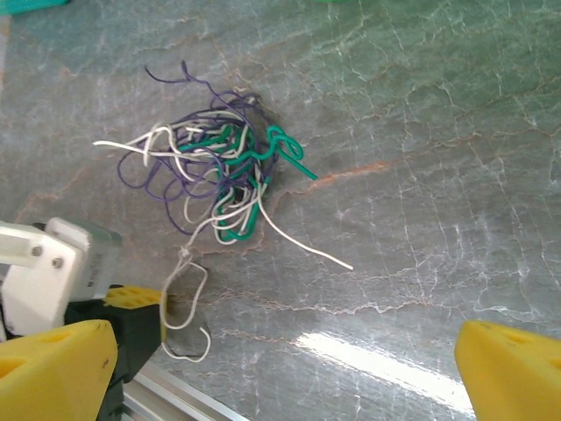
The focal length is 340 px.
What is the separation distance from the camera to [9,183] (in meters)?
0.46

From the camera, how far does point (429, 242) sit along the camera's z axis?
191 mm

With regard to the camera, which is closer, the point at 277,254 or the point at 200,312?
the point at 277,254

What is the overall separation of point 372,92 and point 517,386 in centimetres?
17.9

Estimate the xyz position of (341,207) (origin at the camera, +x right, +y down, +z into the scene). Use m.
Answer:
(0.037, 0.000, 0.220)

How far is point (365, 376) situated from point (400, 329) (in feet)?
0.12

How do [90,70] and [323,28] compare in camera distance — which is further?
[90,70]

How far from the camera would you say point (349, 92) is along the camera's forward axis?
22.1 cm

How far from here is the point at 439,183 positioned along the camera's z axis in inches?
7.51

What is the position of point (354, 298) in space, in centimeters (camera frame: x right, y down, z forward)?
(4.4, 5.6, 21.1)

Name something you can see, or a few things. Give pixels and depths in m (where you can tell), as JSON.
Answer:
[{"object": "cables", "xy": [219, 167]}, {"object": "grey marble table", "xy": [421, 174], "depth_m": 0.196}]

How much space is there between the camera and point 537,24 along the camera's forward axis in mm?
172

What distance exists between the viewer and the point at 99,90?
1.198 feet

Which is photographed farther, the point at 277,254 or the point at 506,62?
the point at 277,254

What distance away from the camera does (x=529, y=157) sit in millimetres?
170

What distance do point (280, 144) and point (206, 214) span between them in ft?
0.28

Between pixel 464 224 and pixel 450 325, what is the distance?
0.06 m

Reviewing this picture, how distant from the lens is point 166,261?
29.8 cm
